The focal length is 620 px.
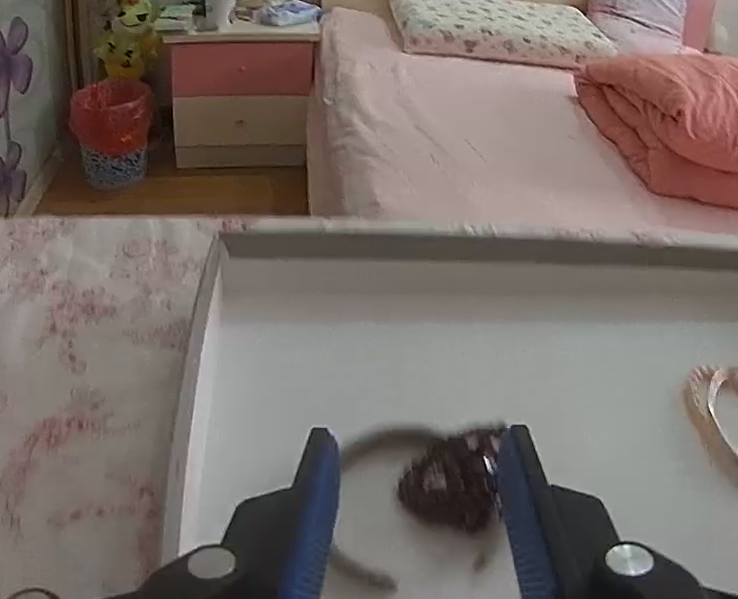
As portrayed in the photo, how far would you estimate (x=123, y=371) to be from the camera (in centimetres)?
24.7

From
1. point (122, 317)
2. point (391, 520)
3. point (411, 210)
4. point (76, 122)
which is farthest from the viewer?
point (76, 122)

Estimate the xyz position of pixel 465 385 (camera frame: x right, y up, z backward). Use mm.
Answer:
(40, -36, -254)

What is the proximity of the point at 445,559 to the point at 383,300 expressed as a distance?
132mm

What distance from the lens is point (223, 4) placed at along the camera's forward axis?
5.585ft

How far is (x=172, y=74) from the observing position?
1.72 meters

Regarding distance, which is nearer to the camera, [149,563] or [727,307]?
[149,563]

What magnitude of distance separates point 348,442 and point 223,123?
5.799 ft

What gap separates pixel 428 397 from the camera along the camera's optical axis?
249 millimetres

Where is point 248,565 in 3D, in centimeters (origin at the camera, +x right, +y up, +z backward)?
(-1.7, -3.6, -7.8)

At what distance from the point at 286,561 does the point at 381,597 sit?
115 mm

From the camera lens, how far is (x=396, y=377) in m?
0.26

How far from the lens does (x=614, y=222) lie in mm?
1018

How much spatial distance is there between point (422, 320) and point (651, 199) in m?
0.99

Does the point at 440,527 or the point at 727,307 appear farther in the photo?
the point at 727,307

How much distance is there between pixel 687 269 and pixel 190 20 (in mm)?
1751

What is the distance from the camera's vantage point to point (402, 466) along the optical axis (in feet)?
0.72

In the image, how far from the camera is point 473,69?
155.2 centimetres

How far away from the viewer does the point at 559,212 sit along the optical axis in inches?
40.15

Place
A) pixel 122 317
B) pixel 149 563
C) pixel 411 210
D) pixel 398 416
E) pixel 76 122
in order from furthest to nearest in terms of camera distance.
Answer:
pixel 76 122, pixel 411 210, pixel 122 317, pixel 398 416, pixel 149 563

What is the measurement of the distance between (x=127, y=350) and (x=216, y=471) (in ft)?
0.26

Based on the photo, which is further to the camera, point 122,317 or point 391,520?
point 122,317

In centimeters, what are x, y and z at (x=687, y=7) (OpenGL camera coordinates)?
(118.2, 111.3, -192.4)
